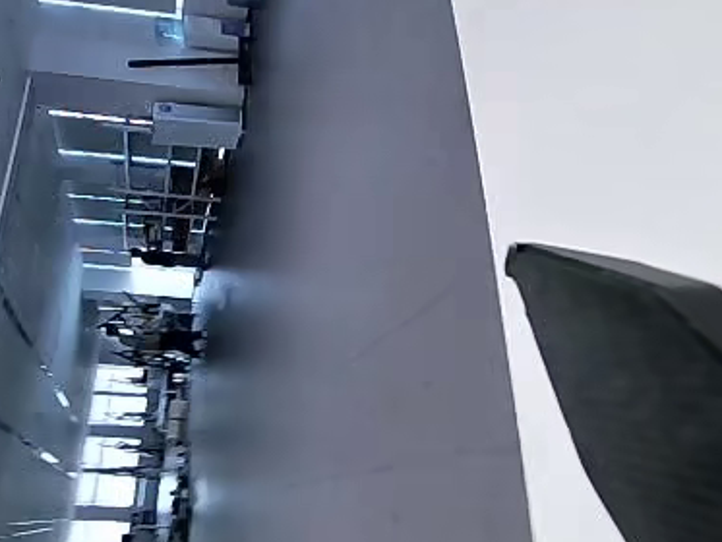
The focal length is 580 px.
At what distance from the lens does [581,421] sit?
0.290ft

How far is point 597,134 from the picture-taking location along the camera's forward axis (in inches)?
15.10

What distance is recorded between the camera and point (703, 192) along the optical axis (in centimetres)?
30.8

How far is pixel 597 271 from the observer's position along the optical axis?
3.21 inches

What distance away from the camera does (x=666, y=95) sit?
336mm

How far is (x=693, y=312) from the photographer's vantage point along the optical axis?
0.068 m

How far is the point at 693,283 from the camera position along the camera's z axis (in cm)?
7.5

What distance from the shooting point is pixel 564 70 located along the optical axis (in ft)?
1.382
